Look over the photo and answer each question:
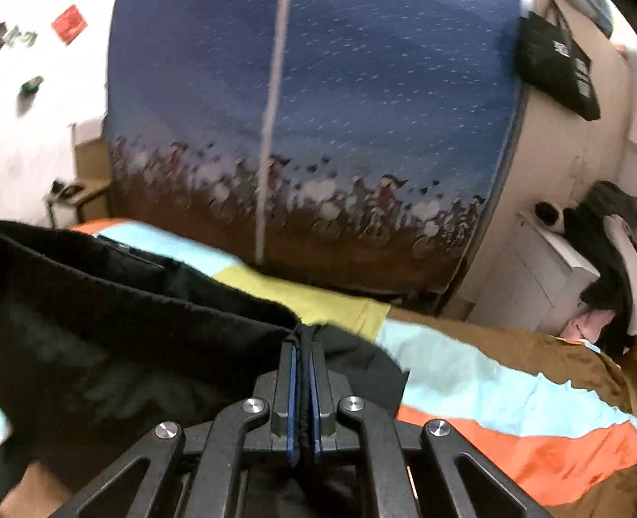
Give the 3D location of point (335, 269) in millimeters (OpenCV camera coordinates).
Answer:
(63, 40, 1024)

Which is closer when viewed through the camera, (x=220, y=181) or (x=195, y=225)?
(x=220, y=181)

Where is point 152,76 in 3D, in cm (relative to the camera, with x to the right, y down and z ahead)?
(-57.6, -68.0, 71.0)

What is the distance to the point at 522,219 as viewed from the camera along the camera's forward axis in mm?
859

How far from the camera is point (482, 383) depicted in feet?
1.216

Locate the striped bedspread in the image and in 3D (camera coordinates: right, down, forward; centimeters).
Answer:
(507, 394), at (33.6, 22.5, 35.9)

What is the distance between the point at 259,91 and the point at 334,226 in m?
0.511

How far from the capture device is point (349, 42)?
2.063 feet

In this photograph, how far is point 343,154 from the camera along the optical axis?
2.640 feet

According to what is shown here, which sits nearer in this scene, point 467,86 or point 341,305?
point 341,305

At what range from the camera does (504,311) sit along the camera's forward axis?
0.882 m

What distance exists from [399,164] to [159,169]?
2.817 feet

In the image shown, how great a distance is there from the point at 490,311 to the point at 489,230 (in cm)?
33.0

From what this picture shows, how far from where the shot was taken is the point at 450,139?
75.8cm

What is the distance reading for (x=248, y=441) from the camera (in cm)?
6.1

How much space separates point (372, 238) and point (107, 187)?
1157mm

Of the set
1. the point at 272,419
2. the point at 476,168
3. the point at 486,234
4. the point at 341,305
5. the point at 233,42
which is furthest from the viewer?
the point at 486,234

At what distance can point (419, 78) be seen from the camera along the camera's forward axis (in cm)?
66.4
